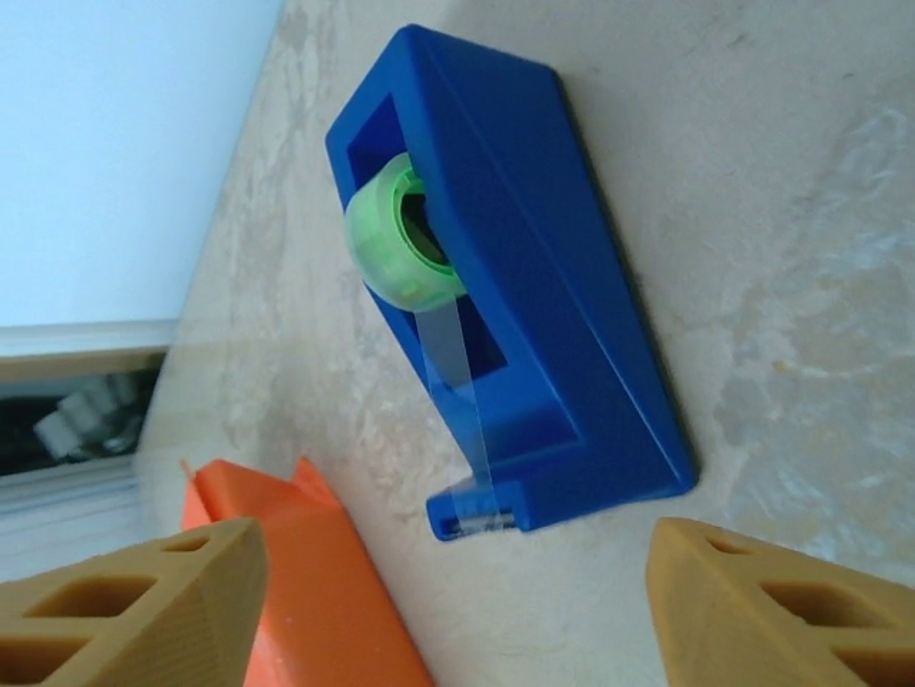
Which way, up or down in the image, would the cutter have to slide to end up at the blue tape dispenser?
[A] up
[B] down
A
Does the width of the blue tape dispenser exceed 20 cm?
[A] Yes
[B] No
B
